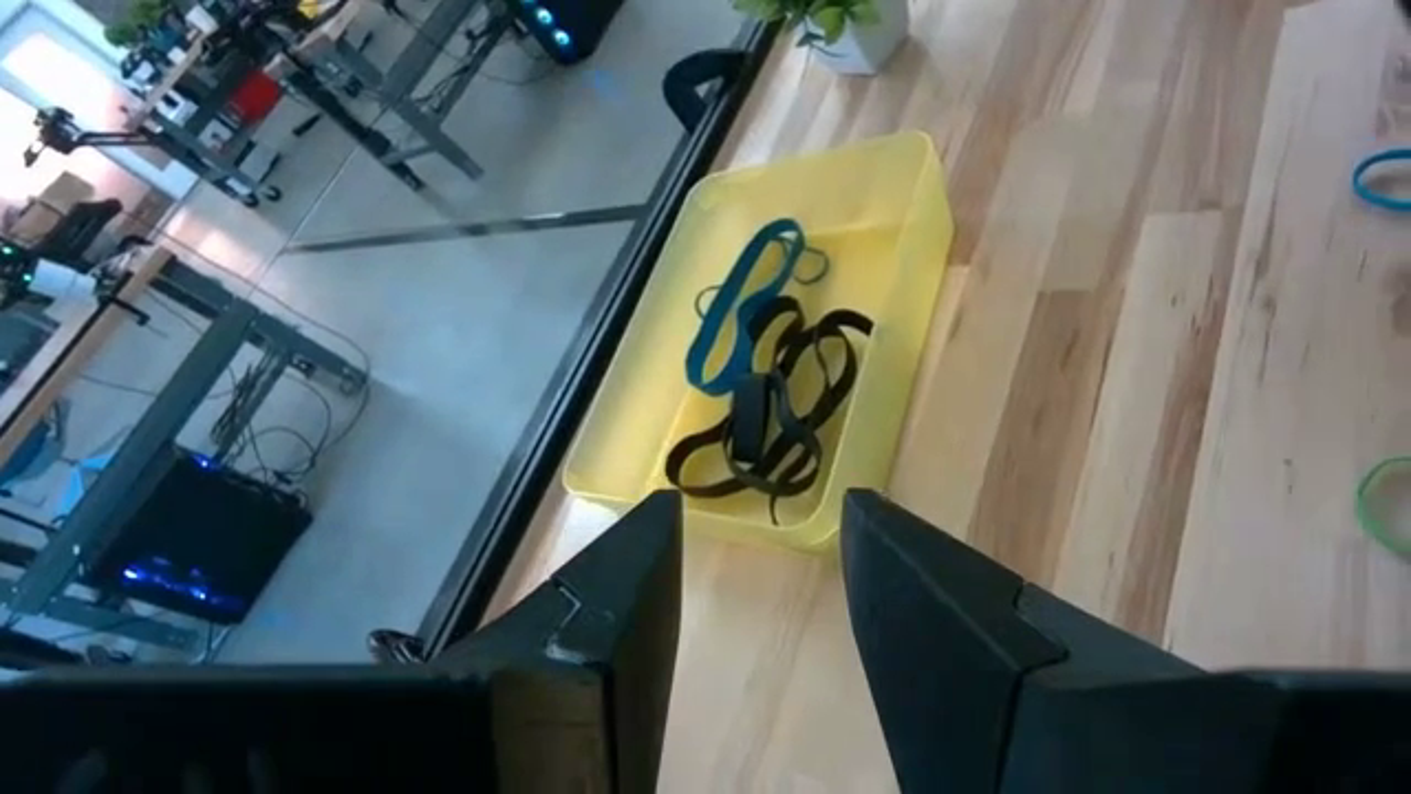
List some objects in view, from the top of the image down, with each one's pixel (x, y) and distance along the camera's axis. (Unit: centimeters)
- yellow plastic tray: [878, 208]; 48.5 cm
- blue rubber band: [726, 301]; 52.0 cm
- black strap: [772, 451]; 42.9 cm
- black computer tower: [208, 537]; 264.7 cm

